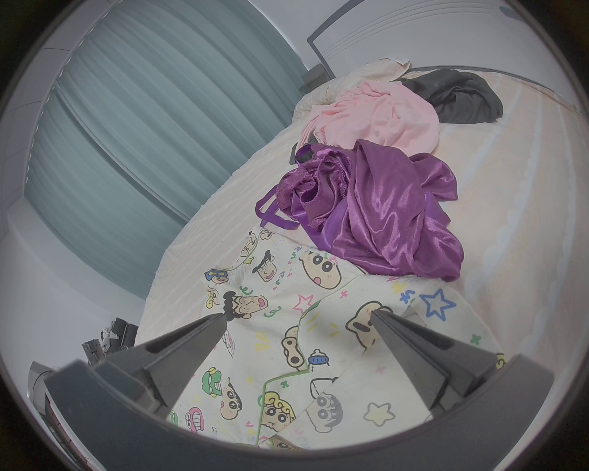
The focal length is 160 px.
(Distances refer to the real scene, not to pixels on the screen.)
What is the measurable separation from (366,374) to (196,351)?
0.405ft

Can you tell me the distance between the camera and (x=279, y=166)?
1.606ft

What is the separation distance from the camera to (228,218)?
49.6 cm

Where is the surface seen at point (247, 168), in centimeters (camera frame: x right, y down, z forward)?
(-25.3, -36.9, 80.9)

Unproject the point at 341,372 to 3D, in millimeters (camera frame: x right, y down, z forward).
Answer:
(40, 114, 105)

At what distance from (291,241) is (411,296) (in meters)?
0.168

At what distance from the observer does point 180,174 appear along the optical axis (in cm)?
111.4

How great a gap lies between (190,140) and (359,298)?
4.878 ft

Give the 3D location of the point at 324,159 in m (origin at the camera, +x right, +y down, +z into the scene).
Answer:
(0.035, -0.087, 0.170)

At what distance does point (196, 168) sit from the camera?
113.4 cm

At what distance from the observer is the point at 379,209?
13.0 centimetres

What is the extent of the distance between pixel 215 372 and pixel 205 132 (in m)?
1.439

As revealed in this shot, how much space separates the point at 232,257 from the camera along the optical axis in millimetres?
329

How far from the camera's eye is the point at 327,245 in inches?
6.37

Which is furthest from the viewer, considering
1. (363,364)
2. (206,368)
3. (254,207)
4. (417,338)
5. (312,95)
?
(312,95)

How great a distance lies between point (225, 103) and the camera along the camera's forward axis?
3.091 ft

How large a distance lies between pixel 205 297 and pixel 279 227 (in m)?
0.228

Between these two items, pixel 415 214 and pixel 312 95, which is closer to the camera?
pixel 415 214

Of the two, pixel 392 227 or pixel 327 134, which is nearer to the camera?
pixel 392 227

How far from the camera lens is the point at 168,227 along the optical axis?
4.226ft

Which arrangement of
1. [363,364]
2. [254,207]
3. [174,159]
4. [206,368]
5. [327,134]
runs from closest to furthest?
[363,364] < [206,368] < [327,134] < [254,207] < [174,159]

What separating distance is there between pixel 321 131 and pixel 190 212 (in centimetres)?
144.2

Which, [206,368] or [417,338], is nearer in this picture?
[417,338]
